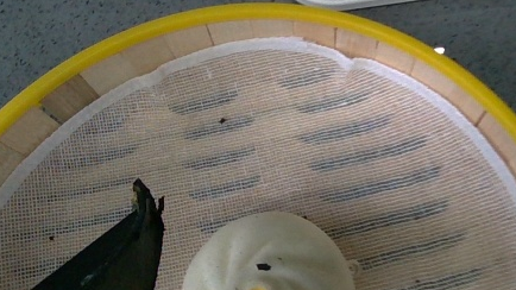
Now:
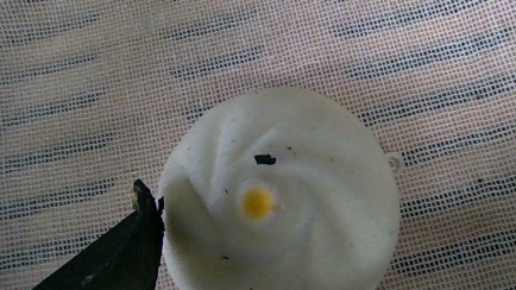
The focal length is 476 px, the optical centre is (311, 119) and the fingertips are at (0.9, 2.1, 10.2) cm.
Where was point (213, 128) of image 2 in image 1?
[226, 243]
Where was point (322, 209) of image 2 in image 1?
out of view
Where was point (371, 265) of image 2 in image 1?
out of view
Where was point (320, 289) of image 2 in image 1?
out of view
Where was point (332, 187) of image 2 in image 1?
[309, 287]
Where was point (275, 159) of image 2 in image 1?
[270, 267]
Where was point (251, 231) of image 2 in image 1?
out of view
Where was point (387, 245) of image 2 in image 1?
out of view
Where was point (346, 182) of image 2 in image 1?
[319, 283]
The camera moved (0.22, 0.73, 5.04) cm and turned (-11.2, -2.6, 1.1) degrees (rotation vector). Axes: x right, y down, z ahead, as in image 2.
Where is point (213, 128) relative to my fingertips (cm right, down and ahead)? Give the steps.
Match in image 1: (226, 243)
Lens distortion: small
Without the rotation = (226, 243) rotated by (11.2, 2.6, -1.1) degrees = (252, 148)
Parallax in x = 252 − 213 = 39 px
Pixels from centre = 252 − 311 = -59 px
Depth = (focal length × move right − pixels from centre × move ahead) ÷ parallax = (476 × 0.22 − (-59) × 5.04) ÷ 39 = (104.72 − (-297.36)) ÷ 39 = 402.08 ÷ 39 = 10.3 cm
Right of the camera = (x − centre x) × depth ÷ focal length = (213 − 311) × 10.3 ÷ 476 = -2.1 cm
Down from the camera = (y − centre y) × depth ÷ focal length = (128 − 119) × 10.3 ÷ 476 = 0.2 cm
From the fingertips = (right, down, depth) − fingertips = (-2.1, 0.2, 10.3) − (0.9, 2.1, 10.2) = (-3.0, -1.9, 0.1) cm
Would the fingertips close on that exact spot? maybe
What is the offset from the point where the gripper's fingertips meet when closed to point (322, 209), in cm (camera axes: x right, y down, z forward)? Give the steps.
Match in image 1: out of view, so can't triangulate
Estimated depth ≈ 9.2 cm
Right of the camera = (x − centre x) × depth ÷ focal length = (322 − 311) × 9.2 ÷ 476 = 0.2 cm
Down from the camera = (y − centre y) × depth ÷ focal length = (209 − 119) × 9.2 ÷ 476 = 1.7 cm
From the fingertips = (right, down, depth) − fingertips = (0.2, 1.7, 9.2) − (0.9, 2.1, 10.2) = (-0.7, -0.4, -1.0) cm
Would the fingertips close on that exact spot? yes
